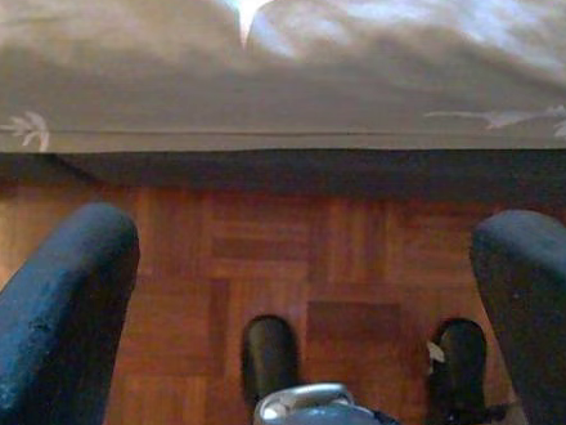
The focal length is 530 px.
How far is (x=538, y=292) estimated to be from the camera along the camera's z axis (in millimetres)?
82

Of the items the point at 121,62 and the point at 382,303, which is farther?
the point at 382,303

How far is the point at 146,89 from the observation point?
313 mm

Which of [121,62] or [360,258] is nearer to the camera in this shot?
[121,62]

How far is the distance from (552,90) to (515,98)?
0.02 metres

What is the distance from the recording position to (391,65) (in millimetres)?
292

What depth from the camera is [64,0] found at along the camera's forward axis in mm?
265

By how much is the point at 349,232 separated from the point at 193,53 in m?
0.45

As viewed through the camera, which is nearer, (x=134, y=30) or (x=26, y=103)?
(x=134, y=30)

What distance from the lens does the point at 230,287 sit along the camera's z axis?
682 mm

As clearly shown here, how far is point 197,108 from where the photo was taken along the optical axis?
0.34 metres

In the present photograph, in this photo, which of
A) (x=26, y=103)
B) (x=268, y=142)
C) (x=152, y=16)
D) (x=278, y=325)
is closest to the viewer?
(x=152, y=16)

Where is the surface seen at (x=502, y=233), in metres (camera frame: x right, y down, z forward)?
(0.041, 0.004, 0.098)

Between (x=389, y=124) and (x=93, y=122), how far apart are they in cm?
20.9

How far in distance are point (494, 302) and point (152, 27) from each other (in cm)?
23.8

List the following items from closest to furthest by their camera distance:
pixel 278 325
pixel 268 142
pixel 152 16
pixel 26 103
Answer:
pixel 152 16, pixel 26 103, pixel 268 142, pixel 278 325

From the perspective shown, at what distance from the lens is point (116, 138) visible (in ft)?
1.29

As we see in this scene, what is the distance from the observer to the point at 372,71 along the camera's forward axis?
0.29 m

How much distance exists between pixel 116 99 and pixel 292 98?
0.369 feet

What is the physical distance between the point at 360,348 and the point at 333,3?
1.706ft

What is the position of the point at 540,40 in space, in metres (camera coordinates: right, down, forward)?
(0.144, -0.096, 0.290)

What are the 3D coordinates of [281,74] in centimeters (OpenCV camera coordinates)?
(-0.1, -7.9, 29.4)

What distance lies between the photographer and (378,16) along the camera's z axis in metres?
0.28
